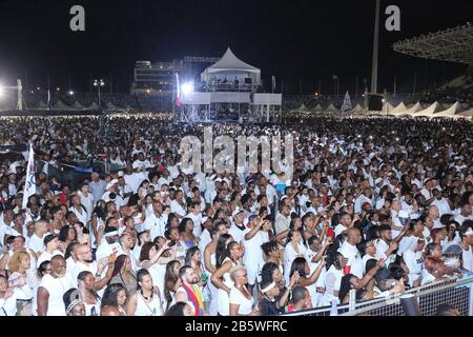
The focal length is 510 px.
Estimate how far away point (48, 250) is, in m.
4.924
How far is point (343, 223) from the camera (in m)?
6.262
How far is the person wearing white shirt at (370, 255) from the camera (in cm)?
509.4
